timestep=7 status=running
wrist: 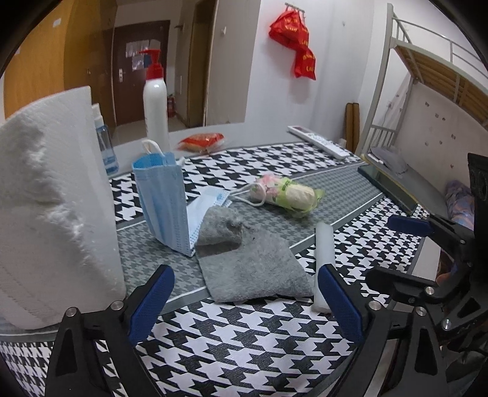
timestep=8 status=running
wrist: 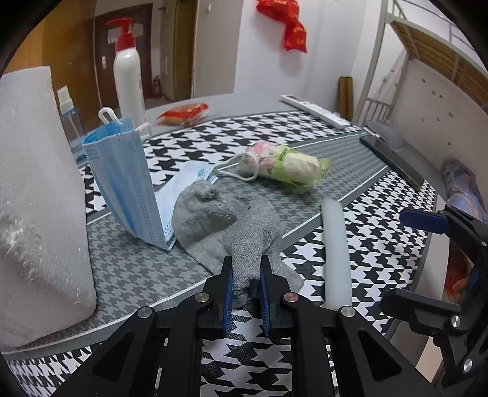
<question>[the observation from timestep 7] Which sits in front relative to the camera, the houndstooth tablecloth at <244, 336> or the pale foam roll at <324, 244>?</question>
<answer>houndstooth tablecloth</answer>
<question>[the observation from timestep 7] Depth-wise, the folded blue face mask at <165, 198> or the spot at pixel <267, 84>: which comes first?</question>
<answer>folded blue face mask at <165, 198></answer>
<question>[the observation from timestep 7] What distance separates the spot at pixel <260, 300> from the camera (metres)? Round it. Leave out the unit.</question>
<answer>0.15</answer>
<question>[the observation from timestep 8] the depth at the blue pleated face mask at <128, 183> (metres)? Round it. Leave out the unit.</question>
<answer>0.09</answer>
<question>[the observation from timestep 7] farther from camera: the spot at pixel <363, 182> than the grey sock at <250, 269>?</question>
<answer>Yes.</answer>
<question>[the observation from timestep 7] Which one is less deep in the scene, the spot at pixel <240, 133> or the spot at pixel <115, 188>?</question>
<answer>spot at pixel <115, 188></answer>
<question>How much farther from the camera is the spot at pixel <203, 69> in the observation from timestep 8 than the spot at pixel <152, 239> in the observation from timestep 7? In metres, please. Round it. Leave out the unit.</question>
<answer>1.15</answer>
